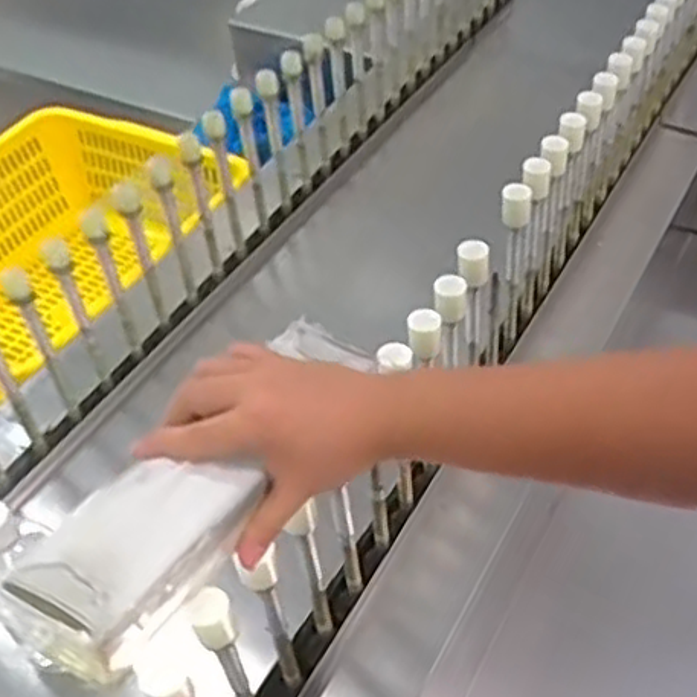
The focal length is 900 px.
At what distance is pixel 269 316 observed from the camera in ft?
3.679

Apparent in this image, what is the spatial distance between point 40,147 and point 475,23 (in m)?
0.661

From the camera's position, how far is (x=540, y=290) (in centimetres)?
100.4

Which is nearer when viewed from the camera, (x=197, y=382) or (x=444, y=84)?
(x=197, y=382)

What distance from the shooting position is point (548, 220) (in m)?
0.956

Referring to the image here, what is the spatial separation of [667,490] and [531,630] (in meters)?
0.480

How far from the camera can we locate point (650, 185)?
127.7 cm

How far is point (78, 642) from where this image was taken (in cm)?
42.2

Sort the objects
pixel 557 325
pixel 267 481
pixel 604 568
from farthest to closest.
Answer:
pixel 557 325 > pixel 604 568 > pixel 267 481

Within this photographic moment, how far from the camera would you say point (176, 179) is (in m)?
0.955

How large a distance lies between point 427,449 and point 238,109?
61.9 cm

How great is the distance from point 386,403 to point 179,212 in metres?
0.539

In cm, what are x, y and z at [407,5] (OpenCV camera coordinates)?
(8.4, -44.7, 125.0)

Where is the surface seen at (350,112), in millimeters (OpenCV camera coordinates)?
(6, -293, 1185)

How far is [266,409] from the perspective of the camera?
0.499 m

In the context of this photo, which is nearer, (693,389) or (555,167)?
(693,389)

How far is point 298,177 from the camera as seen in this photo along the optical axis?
1142mm

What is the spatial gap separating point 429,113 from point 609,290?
0.382 meters

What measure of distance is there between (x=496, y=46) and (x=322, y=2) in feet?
1.277

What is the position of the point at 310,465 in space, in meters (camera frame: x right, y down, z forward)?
(-0.021, 0.066, 0.505)

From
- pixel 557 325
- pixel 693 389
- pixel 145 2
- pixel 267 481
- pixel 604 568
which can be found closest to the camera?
pixel 693 389

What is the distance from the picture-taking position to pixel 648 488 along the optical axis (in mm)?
469

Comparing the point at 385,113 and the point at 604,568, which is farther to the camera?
the point at 385,113
